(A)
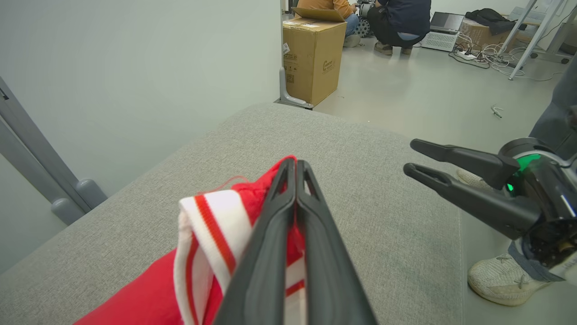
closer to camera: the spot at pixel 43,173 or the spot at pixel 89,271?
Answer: The spot at pixel 89,271
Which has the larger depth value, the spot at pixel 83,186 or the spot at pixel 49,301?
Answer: The spot at pixel 83,186
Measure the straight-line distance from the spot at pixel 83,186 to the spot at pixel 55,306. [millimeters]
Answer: Approx. 383 mm
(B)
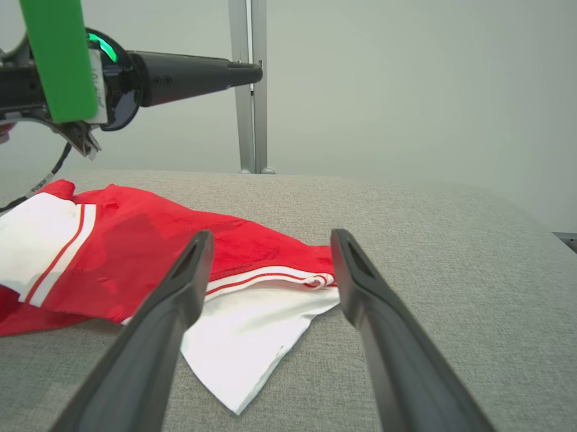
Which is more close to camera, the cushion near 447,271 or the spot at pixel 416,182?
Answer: The cushion near 447,271
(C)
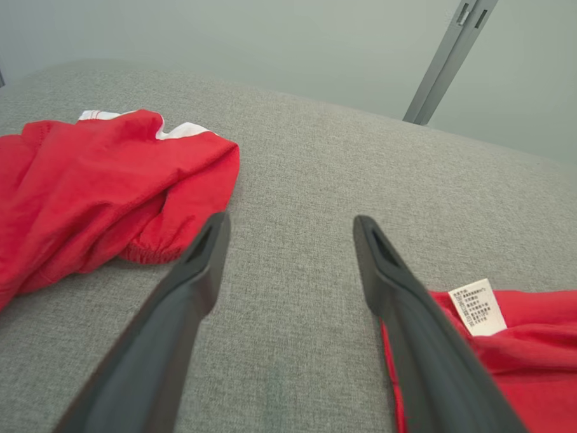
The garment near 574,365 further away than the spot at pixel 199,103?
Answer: No
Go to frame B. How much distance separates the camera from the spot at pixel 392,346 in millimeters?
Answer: Approx. 70 mm
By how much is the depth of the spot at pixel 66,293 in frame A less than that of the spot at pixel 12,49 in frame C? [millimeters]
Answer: 357 mm
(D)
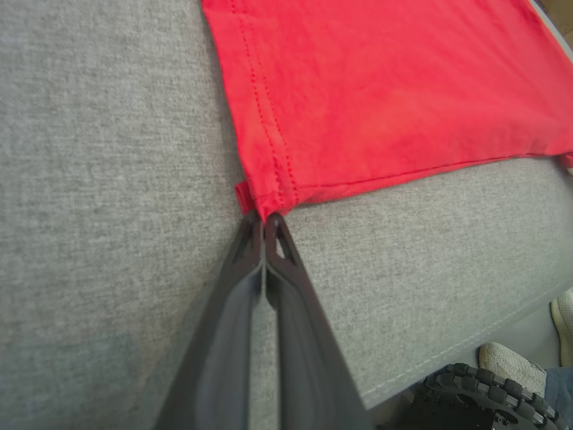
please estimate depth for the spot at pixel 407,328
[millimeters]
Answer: Approx. 129 mm
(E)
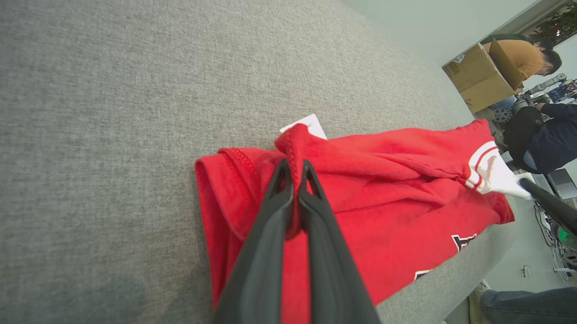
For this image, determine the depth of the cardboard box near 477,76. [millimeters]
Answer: Approx. 961 mm
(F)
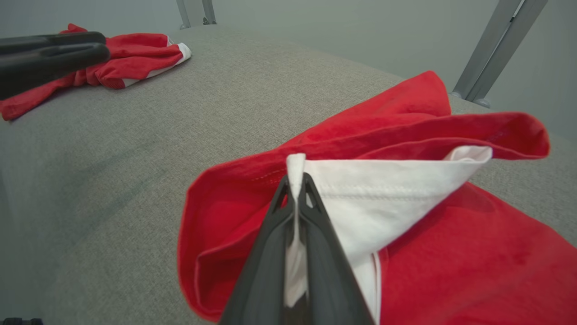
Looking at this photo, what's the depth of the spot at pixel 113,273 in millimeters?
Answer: Approx. 146 mm
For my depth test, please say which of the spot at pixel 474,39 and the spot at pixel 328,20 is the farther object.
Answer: The spot at pixel 328,20
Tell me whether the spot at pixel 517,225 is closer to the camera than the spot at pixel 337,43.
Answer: Yes
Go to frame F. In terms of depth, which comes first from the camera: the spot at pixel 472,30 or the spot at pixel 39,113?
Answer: The spot at pixel 39,113
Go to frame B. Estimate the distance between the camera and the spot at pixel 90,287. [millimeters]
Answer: Approx. 220 mm
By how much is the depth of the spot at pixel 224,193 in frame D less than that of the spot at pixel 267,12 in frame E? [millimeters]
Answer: 106 mm
